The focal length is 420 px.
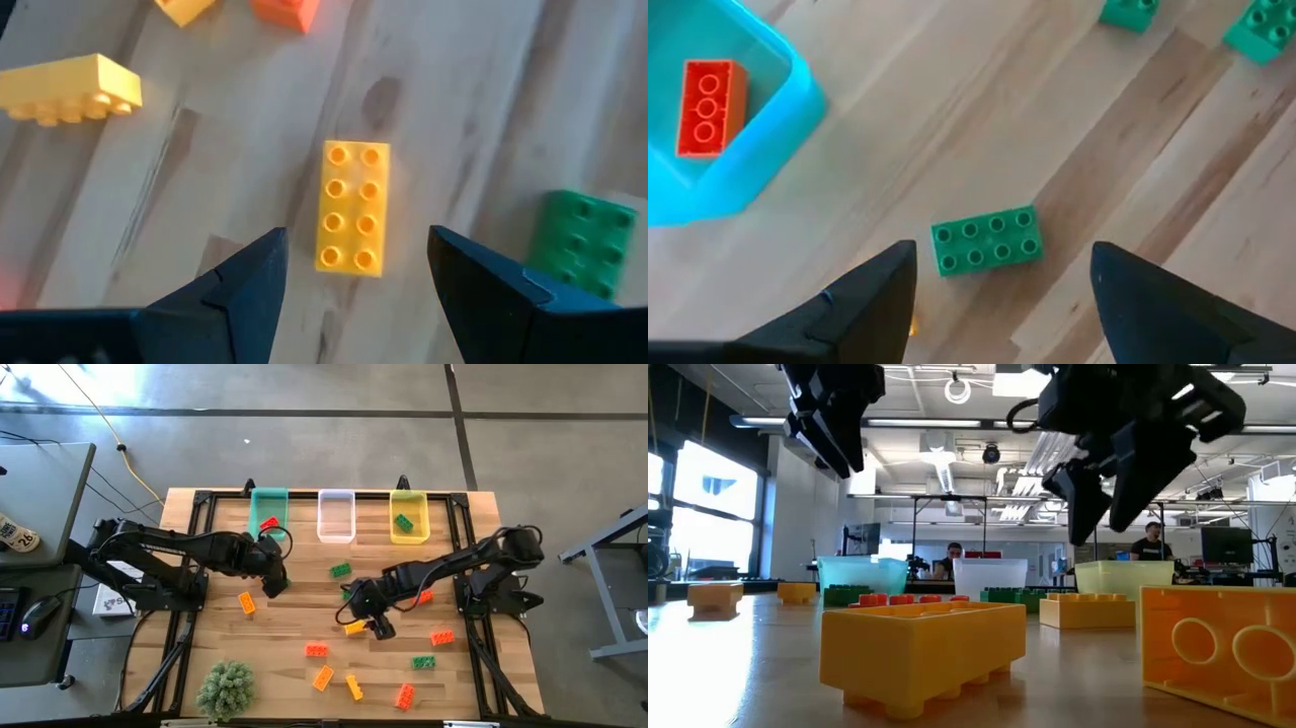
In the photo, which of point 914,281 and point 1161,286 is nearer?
point 1161,286

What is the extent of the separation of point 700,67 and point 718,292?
5.86 inches

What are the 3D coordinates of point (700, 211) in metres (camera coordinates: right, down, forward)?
(-0.153, 0.016, 0.234)

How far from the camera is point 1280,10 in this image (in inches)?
10.05

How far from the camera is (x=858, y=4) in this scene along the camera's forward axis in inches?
11.71

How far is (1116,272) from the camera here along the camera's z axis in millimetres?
90

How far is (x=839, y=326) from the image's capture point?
6.2 cm

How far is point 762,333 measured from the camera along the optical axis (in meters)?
0.060

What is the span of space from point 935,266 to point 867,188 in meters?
0.069

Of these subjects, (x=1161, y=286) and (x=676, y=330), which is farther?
(x=676, y=330)

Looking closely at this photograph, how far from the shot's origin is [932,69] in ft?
0.940

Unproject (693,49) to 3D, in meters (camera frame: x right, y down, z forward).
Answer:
(-0.200, -0.095, 0.300)

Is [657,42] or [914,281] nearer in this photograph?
[914,281]

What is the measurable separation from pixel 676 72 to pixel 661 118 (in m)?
0.034

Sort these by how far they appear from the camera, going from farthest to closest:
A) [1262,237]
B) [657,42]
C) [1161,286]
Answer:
[657,42] > [1262,237] > [1161,286]

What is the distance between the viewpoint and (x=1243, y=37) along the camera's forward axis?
10.31 inches

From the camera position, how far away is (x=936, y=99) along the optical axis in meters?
0.283

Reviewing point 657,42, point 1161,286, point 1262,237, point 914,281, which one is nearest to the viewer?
point 1161,286

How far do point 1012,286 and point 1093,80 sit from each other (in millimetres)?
144

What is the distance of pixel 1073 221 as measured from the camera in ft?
0.869

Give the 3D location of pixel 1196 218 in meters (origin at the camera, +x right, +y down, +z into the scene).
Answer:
(0.140, 0.023, 0.260)

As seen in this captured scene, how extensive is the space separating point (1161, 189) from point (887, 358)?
0.231 metres

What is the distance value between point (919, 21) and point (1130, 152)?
168 millimetres
